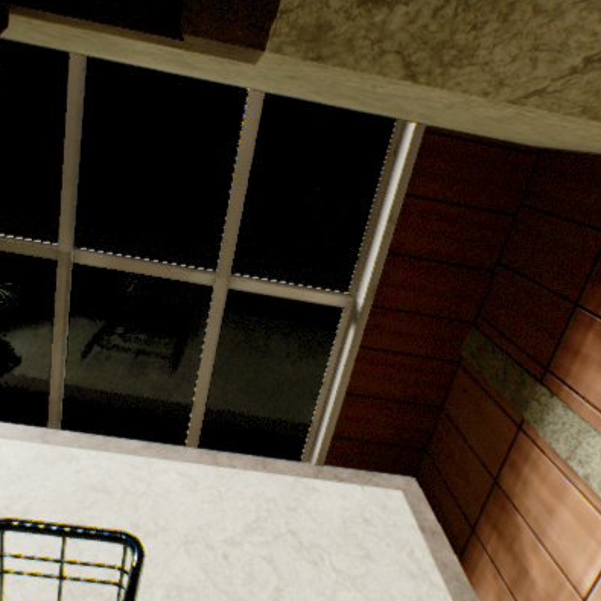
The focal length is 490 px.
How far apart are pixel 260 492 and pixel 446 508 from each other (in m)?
1.67

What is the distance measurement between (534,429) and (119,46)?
3.57 metres

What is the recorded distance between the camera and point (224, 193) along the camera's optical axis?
4.06 meters

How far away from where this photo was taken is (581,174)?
370cm

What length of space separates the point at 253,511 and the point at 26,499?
1.85 m

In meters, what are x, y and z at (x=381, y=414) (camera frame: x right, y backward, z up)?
(0.74, -4.89, -1.11)

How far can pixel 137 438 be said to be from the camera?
15.8 feet

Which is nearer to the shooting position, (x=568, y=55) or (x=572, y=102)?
(x=568, y=55)

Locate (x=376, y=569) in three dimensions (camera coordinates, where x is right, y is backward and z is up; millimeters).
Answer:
(565, -3985, -2127)

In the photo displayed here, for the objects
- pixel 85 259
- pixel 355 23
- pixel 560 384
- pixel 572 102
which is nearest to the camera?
pixel 355 23

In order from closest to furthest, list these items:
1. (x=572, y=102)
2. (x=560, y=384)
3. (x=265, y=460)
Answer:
1. (x=572, y=102)
2. (x=560, y=384)
3. (x=265, y=460)

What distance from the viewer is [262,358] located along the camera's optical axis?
4679 mm

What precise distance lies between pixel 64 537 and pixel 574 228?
12.4 feet

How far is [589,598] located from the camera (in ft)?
10.2

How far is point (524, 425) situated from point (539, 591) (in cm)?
107

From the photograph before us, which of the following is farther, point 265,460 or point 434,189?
point 265,460

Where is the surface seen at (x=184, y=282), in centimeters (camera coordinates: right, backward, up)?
(-107, -429, 17)

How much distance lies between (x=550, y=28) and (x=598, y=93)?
346mm

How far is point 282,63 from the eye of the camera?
5.42 feet

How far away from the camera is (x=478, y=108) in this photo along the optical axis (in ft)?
6.43

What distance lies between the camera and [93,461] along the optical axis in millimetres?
4183

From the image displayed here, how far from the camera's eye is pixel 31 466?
393cm

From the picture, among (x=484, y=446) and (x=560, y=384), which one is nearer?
(x=560, y=384)
